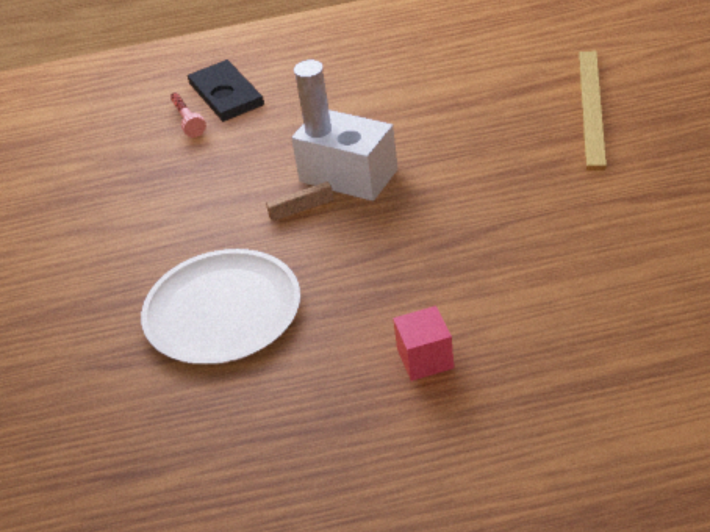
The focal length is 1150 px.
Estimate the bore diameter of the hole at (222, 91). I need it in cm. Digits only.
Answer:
2.4
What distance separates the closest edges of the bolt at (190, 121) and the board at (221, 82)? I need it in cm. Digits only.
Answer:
1.9
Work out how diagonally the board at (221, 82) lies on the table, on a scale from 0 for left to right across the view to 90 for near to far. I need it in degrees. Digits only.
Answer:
61
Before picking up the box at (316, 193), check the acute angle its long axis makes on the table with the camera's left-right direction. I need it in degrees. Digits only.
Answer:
22
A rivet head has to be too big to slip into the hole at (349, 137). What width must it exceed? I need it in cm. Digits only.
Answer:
2.2
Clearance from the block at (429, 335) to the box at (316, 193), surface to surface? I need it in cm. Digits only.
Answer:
19.5
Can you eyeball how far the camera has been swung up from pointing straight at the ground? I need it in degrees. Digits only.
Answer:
48
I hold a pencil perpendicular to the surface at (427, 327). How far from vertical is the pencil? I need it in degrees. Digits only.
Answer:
0
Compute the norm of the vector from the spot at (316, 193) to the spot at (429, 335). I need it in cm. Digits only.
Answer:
22.6
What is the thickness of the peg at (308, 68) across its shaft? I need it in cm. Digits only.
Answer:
2.5
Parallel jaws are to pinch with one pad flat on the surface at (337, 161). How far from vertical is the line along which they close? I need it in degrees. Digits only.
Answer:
90
